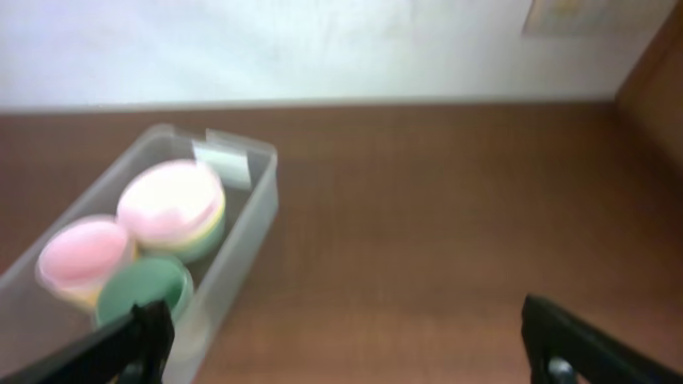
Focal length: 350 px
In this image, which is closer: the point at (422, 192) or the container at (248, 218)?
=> the container at (248, 218)
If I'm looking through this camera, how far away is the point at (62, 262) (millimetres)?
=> 328 mm
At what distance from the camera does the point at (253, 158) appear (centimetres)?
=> 44.9 cm
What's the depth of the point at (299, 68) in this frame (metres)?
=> 0.623 m
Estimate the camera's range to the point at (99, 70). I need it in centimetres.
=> 61.8 cm
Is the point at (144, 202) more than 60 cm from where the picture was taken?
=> no
